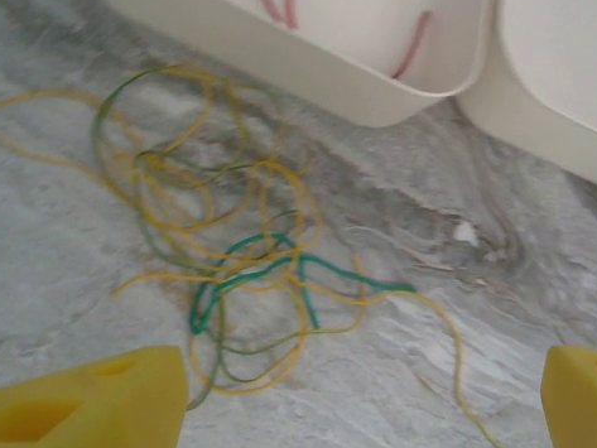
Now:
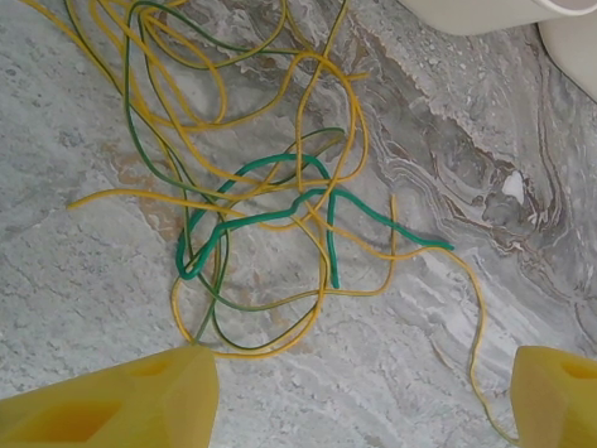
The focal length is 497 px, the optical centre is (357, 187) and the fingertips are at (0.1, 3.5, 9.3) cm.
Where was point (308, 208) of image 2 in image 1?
[284, 272]
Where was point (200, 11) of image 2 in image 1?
[187, 150]
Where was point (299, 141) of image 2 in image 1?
[268, 224]
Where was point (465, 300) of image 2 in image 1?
[439, 333]
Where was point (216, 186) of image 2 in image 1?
[213, 264]
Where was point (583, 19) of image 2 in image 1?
[480, 93]
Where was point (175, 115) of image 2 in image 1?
[178, 222]
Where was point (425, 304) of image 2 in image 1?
[403, 340]
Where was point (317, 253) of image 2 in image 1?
[296, 305]
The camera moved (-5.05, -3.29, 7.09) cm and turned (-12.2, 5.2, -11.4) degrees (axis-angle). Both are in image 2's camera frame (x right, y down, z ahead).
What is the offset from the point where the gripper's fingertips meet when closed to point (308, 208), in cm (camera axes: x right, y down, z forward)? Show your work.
Match in image 1: (284, 272)
Lens distortion: small
Without the rotation = (284, 272) rotated by (12.2, -5.2, 11.4) degrees = (233, 146)
Disparity in x = 233 - 308 = -75 px
Pixels from centre = 233 - 357 = -124 px
Depth = (focal length · move right - pixels from centre · move ahead) / disparity = (497 · (-5.05) - (-124) · 7.09) / (-75) = (-2509.85 - (-879.16)) / (-75) = -1630.69 / (-75) = 21.7 cm
Right of the camera = (x - centre x) · depth / focal length = (308 - 357) · 21.7 / 497 = -2.1 cm
Down from the camera = (y - centre y) · depth / focal length = (208 - 187) · 21.7 / 497 = 0.9 cm
Offset = (right, down, depth) - fingertips = (-2.1, 0.9, 21.7) - (0.1, 3.5, 9.3) = (-2.2, -2.6, 12.4) cm
Between the fingers? no
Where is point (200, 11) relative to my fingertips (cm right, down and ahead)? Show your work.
Match in image 1: (187, 150)
Lens distortion: small
Without the rotation = (187, 150) rotated by (12.2, -5.2, 11.4) degrees = (148, -4)
Disparity in x = 148 - 200 = -52 px
Pixels from centre = 148 - 357 = -209 px
Depth = (focal length · move right - pixels from centre · move ahead) / disparity = (497 · (-5.05) - (-209) · 7.09) / (-52) = (-2509.85 - (-1481.81)) / (-52) = -1028.04 / (-52) = 19.8 cm
Right of the camera = (x - centre x) · depth / focal length = (200 - 357) · 19.8 / 497 = -6.3 cm
Down from the camera = (y - centre y) · depth / focal length = (11 - 187) · 19.8 / 497 = -7.0 cm
Offset = (right, down, depth) - fingertips = (-6.3, -7.0, 19.8) - (0.1, 3.5, 9.3) = (-6.4, -10.5, 10.5) cm
Between the fingers? no
